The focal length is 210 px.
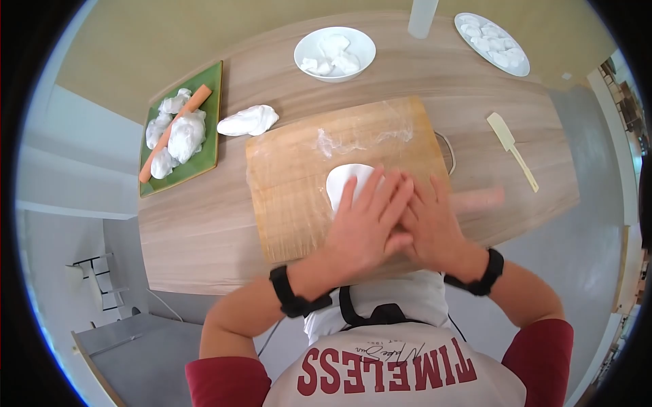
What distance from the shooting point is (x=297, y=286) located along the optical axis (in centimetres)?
23.5

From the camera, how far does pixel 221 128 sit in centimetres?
32.1

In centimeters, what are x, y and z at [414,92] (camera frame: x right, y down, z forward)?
(14.1, -19.8, 32.3)

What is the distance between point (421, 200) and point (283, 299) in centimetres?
21.5

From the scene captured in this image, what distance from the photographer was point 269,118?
0.322 m

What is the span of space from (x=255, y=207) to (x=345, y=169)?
0.517ft

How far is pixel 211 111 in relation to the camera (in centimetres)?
35.4

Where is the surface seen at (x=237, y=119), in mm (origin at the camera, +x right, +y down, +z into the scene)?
(-173, -141, 315)

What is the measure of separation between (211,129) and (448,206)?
0.439 metres

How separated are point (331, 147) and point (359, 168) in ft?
0.183

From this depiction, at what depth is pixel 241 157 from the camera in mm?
339

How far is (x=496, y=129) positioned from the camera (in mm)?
301

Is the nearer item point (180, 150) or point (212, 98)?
point (180, 150)

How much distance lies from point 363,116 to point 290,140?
12.5 cm

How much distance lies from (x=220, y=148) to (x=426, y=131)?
382 mm

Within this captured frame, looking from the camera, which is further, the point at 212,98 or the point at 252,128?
the point at 212,98

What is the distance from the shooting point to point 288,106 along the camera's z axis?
13.65 inches

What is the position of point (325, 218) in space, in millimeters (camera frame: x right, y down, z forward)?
(-17, 26, 310)

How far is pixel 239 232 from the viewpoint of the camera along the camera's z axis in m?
0.332

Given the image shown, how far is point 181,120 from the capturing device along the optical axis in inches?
11.68
